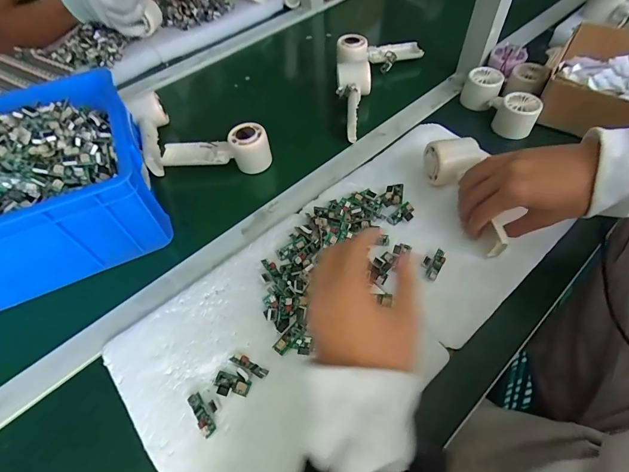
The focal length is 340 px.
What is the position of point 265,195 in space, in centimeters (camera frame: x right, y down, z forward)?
(-7.9, -6.5, 54.4)

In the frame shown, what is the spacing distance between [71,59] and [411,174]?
671 mm

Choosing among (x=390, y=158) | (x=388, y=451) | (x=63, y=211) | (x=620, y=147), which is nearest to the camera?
(x=388, y=451)

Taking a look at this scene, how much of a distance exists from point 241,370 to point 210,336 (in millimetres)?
58

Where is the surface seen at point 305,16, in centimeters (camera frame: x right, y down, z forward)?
(-2.0, -50.1, 76.6)

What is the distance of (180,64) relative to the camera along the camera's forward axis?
67.9 centimetres

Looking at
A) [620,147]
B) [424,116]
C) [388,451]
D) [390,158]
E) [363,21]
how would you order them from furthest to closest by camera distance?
[363,21] → [424,116] → [390,158] → [620,147] → [388,451]

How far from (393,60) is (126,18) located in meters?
0.493

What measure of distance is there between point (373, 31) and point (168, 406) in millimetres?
1176

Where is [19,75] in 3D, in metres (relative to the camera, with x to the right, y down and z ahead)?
(-0.546, -0.297, 0.621)

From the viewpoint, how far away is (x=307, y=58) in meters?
0.837

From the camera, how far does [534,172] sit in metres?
0.325

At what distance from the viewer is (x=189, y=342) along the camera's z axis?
0.356 metres

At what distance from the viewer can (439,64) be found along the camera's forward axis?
0.664 metres

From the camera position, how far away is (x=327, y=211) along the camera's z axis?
0.423m

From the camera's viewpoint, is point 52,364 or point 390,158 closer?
point 52,364

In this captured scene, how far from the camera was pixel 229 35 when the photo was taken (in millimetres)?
751

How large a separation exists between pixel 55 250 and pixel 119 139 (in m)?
0.145

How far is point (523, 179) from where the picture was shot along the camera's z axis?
1.070 ft

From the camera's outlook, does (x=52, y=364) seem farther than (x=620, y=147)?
Yes

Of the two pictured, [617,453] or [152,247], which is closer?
[617,453]

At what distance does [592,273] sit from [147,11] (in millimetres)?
854

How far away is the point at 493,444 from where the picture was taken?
418 millimetres
